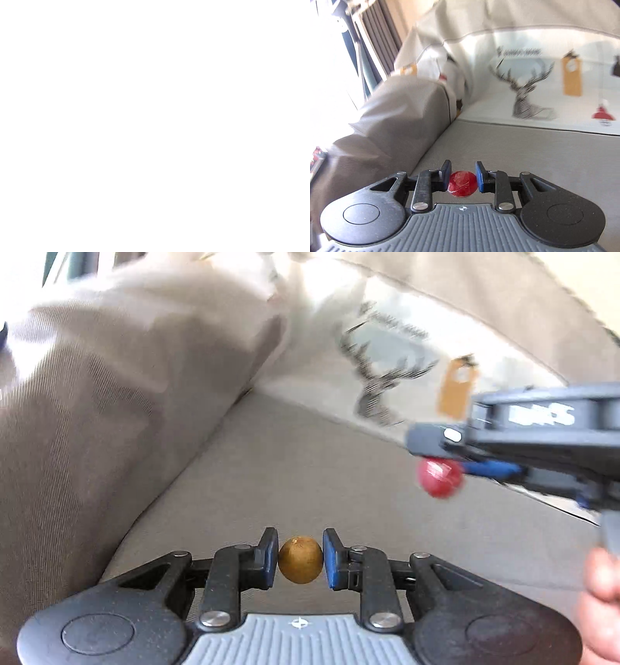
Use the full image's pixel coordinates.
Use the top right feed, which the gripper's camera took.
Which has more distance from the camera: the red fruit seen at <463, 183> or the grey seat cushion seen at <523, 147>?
The grey seat cushion.
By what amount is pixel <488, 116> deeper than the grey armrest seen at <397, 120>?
Approximately 143 mm.
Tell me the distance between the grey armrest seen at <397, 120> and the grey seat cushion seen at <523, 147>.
Approximately 262 mm.
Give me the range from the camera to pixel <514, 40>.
Approximately 337 mm.
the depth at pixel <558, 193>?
Approximately 58 mm.
